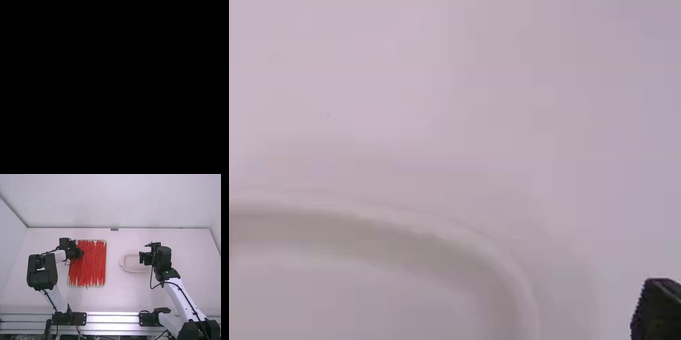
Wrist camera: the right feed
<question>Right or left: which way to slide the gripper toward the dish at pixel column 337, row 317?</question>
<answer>It's left for the dish at pixel column 337, row 317.</answer>
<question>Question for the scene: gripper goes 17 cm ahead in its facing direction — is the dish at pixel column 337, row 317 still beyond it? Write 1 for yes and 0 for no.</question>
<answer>0</answer>
